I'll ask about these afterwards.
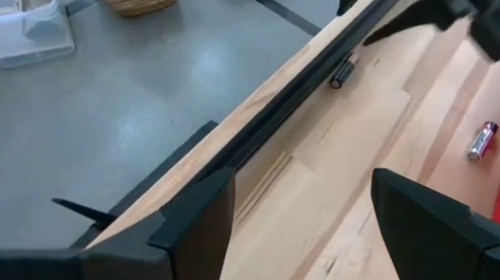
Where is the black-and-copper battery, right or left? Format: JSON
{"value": "right"}
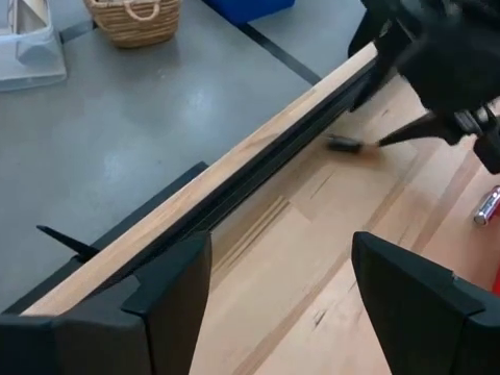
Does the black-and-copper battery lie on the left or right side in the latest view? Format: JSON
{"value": "right"}
